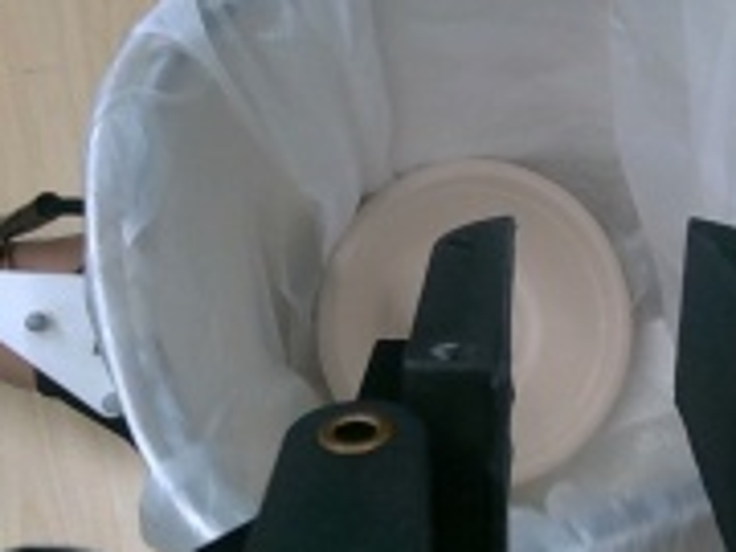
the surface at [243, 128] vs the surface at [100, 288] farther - the surface at [243, 128]
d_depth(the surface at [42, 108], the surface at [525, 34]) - 25 centimetres
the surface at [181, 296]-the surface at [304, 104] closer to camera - the surface at [181, 296]
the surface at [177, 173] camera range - 24 centimetres
